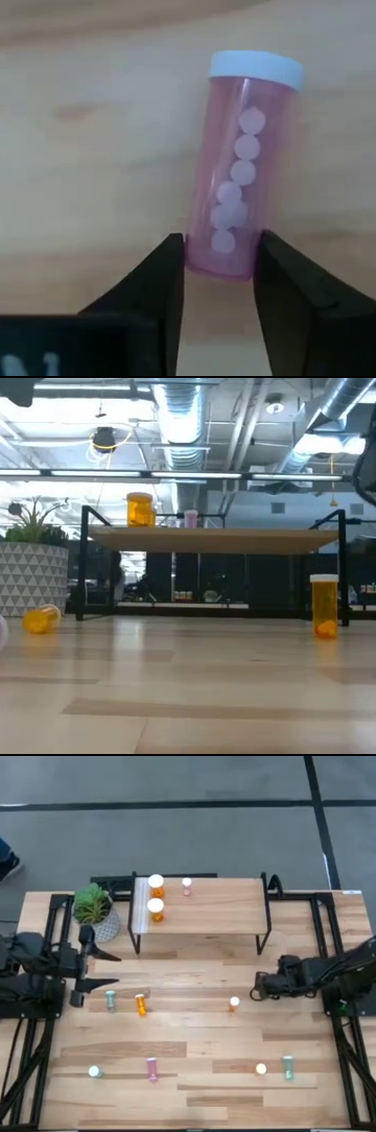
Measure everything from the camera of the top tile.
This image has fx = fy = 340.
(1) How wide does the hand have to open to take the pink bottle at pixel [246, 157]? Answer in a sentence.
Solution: A gripper closing on the pink bottle at pixel [246, 157] needs an opening of about 2.3 centimeters.
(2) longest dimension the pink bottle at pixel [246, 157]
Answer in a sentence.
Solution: A ruler laid along the pink bottle at pixel [246, 157] would read about 6.4 centimeters.
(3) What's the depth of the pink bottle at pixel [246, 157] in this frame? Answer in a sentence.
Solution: The estimated depth of the pink bottle at pixel [246, 157] from the camera is 9.5 centimeters.
